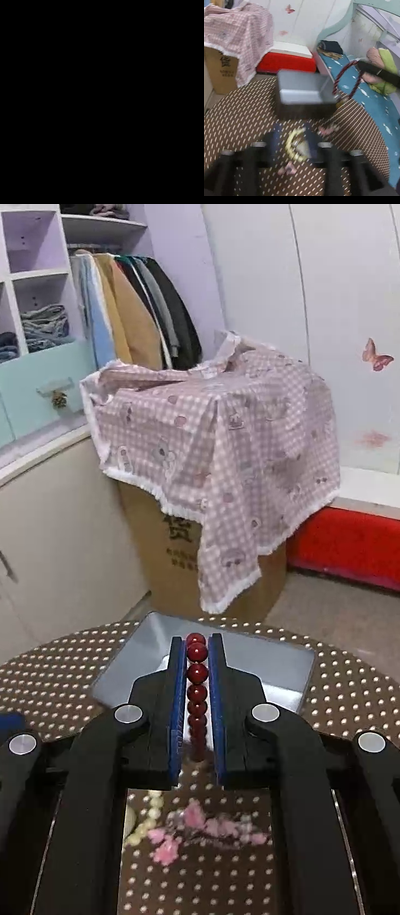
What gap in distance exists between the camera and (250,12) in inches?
20.18

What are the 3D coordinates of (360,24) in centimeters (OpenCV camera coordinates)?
(97.0, -115.5, 119.6)

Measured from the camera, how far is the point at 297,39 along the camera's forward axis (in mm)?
1357

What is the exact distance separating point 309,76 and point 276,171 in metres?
0.22

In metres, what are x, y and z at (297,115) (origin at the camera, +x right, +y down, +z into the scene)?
(-0.010, 0.038, 0.220)

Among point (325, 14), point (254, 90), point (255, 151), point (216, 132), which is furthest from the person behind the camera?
point (325, 14)

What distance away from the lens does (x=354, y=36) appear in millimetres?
1367

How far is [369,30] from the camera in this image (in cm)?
125.9

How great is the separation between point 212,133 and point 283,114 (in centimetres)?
16.0

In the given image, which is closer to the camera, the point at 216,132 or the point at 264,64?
the point at 216,132

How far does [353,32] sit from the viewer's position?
4.332 ft

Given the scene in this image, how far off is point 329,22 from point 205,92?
1751 millimetres

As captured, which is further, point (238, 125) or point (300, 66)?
point (300, 66)

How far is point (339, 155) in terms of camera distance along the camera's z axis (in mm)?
68

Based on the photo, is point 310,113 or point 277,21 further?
point 277,21

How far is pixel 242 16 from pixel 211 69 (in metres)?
0.58

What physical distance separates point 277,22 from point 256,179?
151.4 centimetres

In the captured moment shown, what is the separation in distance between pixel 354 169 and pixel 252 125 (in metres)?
0.20

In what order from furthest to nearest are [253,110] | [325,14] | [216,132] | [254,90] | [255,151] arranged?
[325,14] → [254,90] → [253,110] → [216,132] → [255,151]

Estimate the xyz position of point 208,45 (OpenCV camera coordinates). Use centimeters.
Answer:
(-67.6, -39.2, 47.5)

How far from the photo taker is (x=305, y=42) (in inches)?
55.83

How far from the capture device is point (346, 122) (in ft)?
0.93

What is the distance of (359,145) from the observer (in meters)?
0.24
